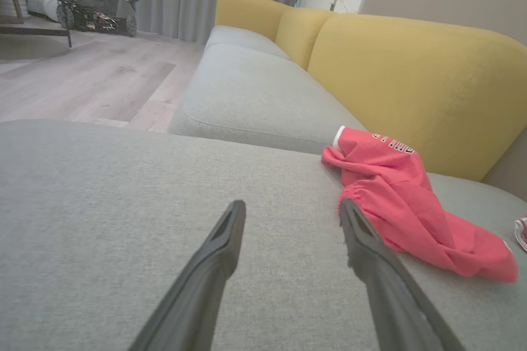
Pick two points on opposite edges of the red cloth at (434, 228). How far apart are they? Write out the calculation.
Physical size ≈ 24.8 cm
Opposite edges: (334, 140), (492, 279)
Size in the image = √((492 - 334)² + (279 - 140)²) = 210 px
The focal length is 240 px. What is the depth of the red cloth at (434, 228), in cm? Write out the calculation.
Distance from the camera = focal length × physical size / size in the image = 240 × 24.8 / 210 = 28.3 cm
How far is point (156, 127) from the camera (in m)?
1.083
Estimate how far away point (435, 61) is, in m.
0.592
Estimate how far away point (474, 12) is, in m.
0.824
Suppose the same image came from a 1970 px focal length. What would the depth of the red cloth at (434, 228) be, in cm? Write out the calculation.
Distance from the camera = focal length × physical size / size in the image = 1970 × 24.8 / 210 = 232.6 cm
